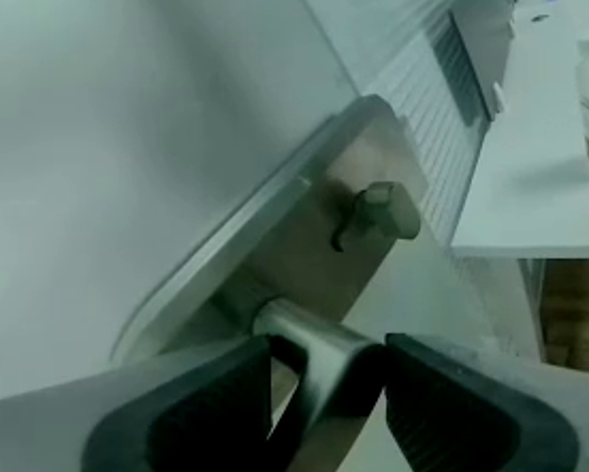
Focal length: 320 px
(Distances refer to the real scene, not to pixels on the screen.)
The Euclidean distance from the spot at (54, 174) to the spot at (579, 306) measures 130.1cm.
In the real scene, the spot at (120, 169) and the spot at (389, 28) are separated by 40.6cm, point to point.
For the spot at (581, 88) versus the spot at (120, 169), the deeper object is the spot at (581, 88).
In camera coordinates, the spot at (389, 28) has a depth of 39.3cm.
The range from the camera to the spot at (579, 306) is 84.1cm.
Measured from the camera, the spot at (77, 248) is 20.1cm away.
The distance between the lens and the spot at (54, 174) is 18.7cm.
